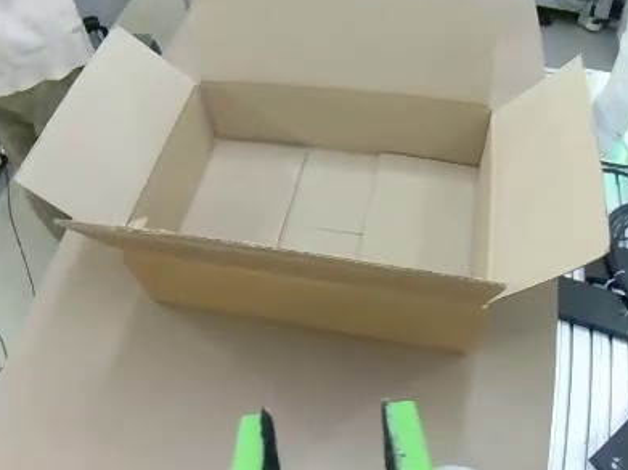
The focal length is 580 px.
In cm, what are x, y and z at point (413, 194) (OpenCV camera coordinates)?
(12.0, -4.9, 69.4)

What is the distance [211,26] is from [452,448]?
52.8 cm

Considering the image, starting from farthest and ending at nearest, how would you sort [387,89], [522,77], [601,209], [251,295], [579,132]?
[522,77], [387,89], [251,295], [579,132], [601,209]

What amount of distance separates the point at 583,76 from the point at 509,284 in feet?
0.72

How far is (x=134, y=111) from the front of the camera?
1.978 feet

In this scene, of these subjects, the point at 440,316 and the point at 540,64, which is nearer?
the point at 440,316

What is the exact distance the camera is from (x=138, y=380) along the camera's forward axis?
1.910ft

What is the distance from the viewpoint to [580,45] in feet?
7.00

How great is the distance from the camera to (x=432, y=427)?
0.53 metres

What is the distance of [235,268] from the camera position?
0.51 meters

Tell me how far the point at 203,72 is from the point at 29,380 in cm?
41.7

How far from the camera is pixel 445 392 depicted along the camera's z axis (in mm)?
554

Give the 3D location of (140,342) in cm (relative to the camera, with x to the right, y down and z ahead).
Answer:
(-18.9, 11.7, 60.9)

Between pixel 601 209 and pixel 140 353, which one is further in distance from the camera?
pixel 140 353

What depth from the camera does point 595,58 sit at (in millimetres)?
2089

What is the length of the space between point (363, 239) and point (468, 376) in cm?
19.6

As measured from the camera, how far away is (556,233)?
46.0cm
